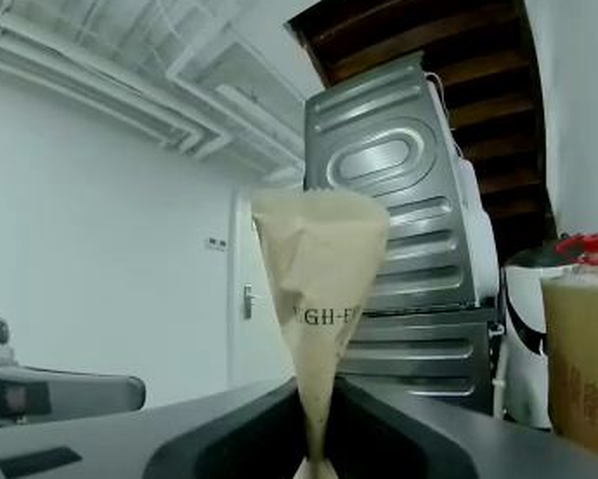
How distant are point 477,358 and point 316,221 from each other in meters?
0.648

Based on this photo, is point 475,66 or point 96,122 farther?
point 96,122

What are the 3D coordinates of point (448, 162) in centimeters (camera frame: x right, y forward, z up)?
(40.0, 62.8, 21.1)

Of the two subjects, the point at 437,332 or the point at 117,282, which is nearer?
the point at 437,332

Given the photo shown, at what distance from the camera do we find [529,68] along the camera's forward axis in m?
1.029

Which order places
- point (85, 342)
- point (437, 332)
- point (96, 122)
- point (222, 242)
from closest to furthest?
point (437, 332) < point (85, 342) < point (96, 122) < point (222, 242)

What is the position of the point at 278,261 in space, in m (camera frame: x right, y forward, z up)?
(-0.007, 0.086, -0.007)

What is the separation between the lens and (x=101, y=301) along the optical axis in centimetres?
150.4

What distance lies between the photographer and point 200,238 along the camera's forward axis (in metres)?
2.160

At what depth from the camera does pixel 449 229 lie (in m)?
0.597

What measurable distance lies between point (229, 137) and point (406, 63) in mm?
1539

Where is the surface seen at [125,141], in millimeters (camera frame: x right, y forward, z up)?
(-1299, 1731, 726)

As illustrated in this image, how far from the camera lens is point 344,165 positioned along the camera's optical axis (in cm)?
81.8

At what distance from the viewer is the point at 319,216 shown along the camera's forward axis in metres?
0.085

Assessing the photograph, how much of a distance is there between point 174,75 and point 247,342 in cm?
220.4

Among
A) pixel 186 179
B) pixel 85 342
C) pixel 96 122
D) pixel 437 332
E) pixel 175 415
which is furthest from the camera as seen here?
pixel 186 179

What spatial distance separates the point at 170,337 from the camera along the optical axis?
184.2 centimetres

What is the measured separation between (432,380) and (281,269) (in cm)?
66.3

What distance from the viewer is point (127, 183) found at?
1731 millimetres

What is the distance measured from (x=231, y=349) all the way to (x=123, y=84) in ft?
7.157

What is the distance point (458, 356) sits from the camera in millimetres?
527

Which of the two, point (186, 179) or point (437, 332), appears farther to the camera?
point (186, 179)

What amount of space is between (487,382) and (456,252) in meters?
0.323
